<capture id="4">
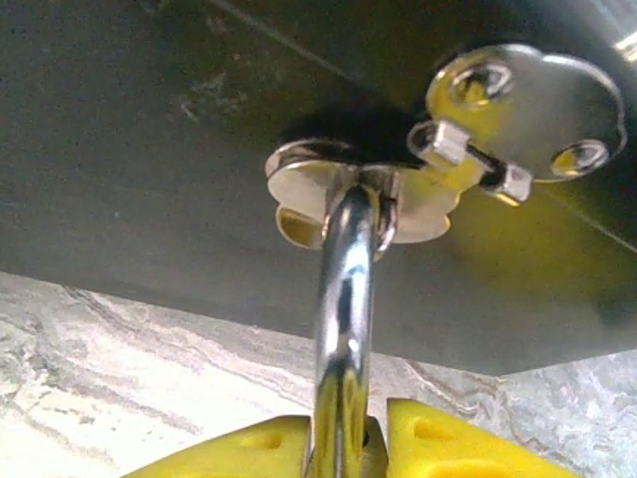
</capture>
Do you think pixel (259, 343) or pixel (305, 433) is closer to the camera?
Pixel (305, 433)
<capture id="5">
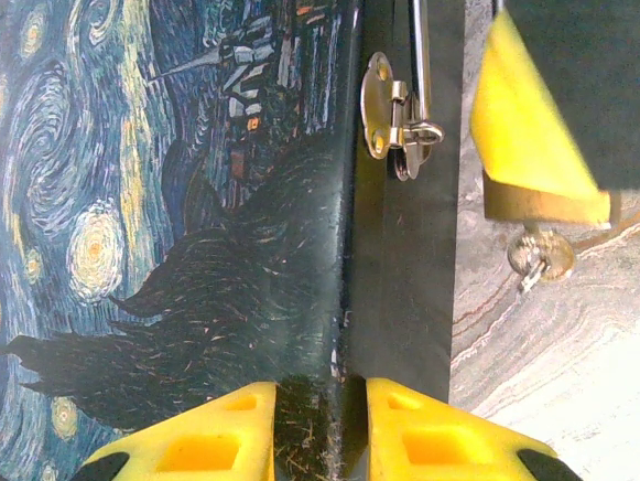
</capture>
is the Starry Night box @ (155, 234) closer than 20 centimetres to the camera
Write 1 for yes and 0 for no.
1
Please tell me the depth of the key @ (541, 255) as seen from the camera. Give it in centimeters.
14.2 centimetres
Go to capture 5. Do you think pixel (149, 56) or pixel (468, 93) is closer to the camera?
Pixel (149, 56)
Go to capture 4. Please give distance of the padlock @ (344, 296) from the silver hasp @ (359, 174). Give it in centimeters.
1.6 centimetres
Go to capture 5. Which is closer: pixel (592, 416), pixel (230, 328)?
Pixel (230, 328)
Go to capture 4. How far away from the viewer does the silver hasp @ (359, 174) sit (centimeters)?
7.2 centimetres
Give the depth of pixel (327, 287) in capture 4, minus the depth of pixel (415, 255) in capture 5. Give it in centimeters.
-4.9 centimetres
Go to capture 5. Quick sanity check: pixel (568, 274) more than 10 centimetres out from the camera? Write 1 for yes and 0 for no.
1
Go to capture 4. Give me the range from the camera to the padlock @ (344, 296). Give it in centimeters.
6.7 centimetres
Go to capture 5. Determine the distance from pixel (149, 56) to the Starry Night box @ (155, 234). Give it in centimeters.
5.3 centimetres
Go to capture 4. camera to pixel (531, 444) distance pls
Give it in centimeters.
23.4 centimetres
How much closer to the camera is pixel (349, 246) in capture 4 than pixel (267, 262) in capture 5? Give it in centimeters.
2.6 centimetres
